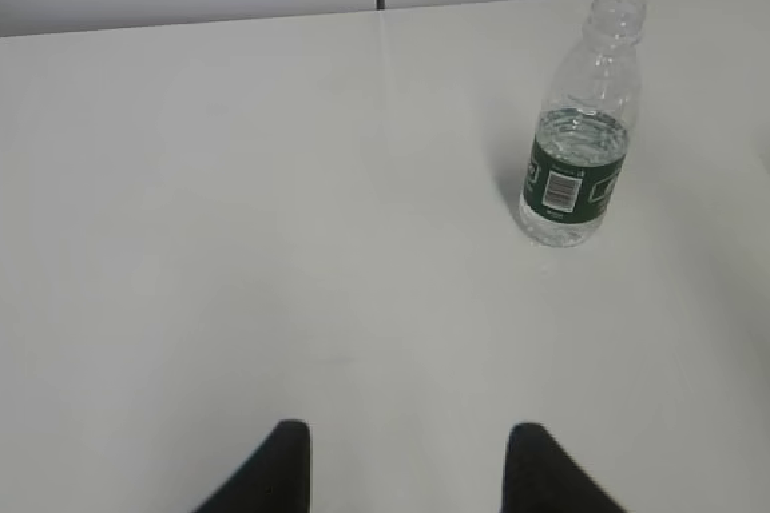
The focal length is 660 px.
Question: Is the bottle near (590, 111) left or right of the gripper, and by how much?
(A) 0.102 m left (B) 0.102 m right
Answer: (B) 0.102 m right

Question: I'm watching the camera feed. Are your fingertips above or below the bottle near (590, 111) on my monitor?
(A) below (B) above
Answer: (A) below

